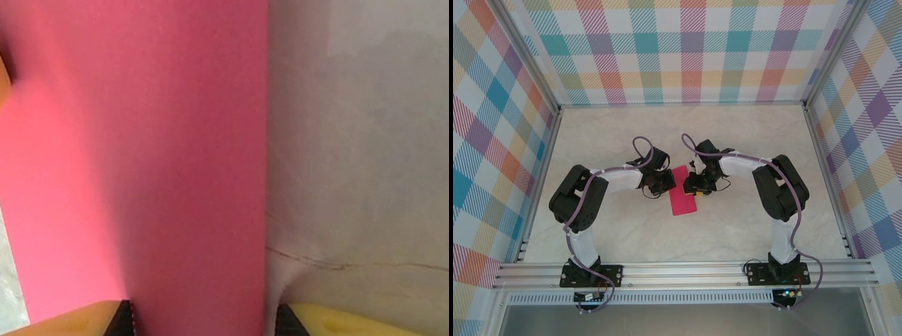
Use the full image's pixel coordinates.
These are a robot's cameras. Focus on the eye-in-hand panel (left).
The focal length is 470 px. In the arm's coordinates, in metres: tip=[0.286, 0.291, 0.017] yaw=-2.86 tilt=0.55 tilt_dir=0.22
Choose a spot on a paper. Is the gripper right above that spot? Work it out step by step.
Paper: pixel (135, 99)
Spot straight below the gripper: (210, 319)
Error right in the picture ~ -0.015 m
Error up in the picture ~ 0.044 m
Picture right, in the arm's axes = (cos(yaw), sin(yaw)) = (cos(-2.86), sin(-2.86)) = (-0.961, -0.278)
Picture up, in the arm's axes = (-sin(yaw), cos(yaw)) = (0.278, -0.961)
Move = error right * picture right + error up * picture up = -0.015 * (-0.961, -0.278) + 0.044 * (0.278, -0.961) = (0.027, -0.038) m
New position = tip + move = (0.286, 0.291) + (0.027, -0.038) = (0.313, 0.253) m
Length of the move = sqrt(0.027**2 + (-0.038)**2) = 0.047 m
Lined up (within 0.02 m)? 0.047 >= 0.02, so no
